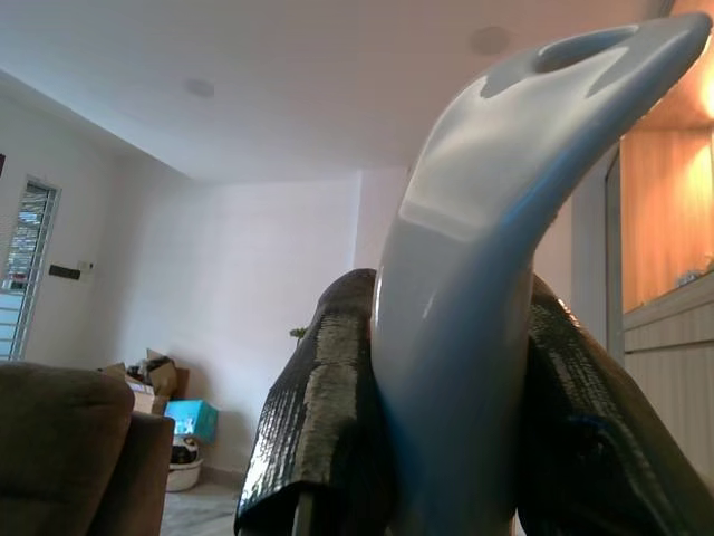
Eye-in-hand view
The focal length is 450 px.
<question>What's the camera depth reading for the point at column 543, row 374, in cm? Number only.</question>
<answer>6.2</answer>
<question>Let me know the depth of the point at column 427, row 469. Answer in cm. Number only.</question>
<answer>6.0</answer>
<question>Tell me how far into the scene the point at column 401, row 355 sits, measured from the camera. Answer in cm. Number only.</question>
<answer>6.0</answer>
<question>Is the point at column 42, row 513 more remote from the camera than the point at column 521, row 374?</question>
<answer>Yep</answer>
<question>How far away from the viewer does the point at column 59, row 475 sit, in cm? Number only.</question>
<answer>81.9</answer>
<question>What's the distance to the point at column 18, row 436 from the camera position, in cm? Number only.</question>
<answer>84.9</answer>
